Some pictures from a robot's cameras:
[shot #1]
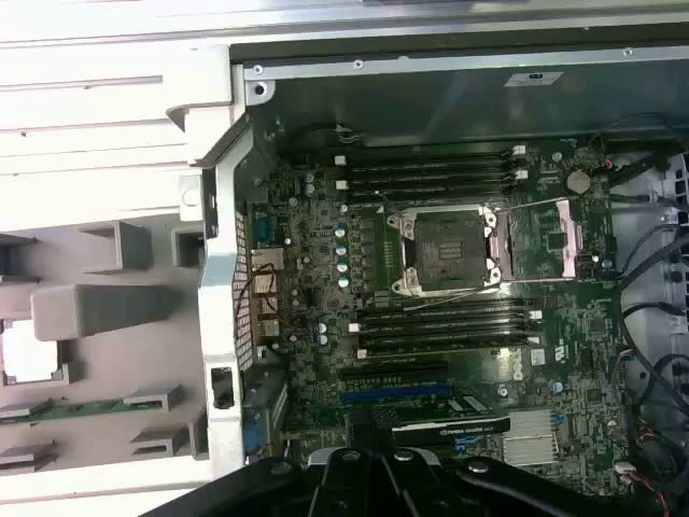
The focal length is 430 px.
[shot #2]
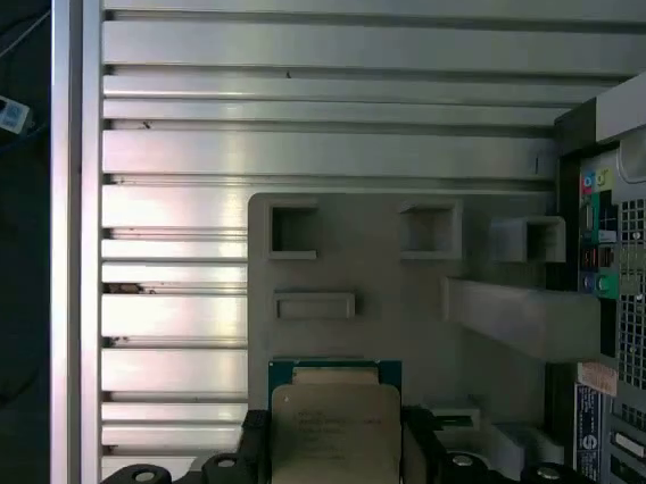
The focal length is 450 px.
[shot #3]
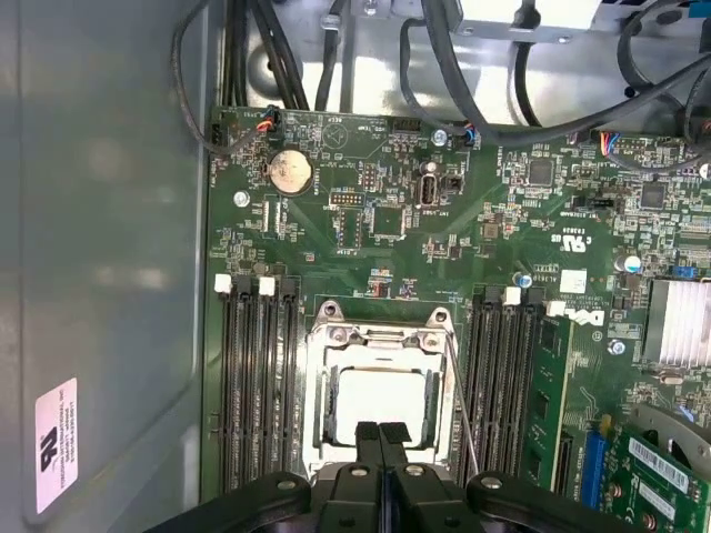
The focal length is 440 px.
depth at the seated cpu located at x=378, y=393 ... 22.0 cm
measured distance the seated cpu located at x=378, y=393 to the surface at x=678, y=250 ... 17.0 cm
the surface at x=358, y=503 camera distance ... 9.7 cm
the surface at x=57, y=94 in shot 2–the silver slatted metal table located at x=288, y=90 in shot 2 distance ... 16.8 cm
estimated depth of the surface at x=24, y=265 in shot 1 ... 36.5 cm
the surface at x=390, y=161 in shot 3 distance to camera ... 21.7 cm
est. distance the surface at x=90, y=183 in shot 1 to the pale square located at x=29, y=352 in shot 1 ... 15.1 cm
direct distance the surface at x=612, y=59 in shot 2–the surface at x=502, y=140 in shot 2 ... 10.5 cm
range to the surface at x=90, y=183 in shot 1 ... 37.6 cm
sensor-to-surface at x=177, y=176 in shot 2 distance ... 32.7 cm
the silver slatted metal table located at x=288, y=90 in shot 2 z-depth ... 33.3 cm
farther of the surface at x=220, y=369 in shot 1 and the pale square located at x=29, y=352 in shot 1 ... The pale square located at x=29, y=352 in shot 1
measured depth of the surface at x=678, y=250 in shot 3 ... 22.4 cm
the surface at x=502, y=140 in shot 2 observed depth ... 34.0 cm
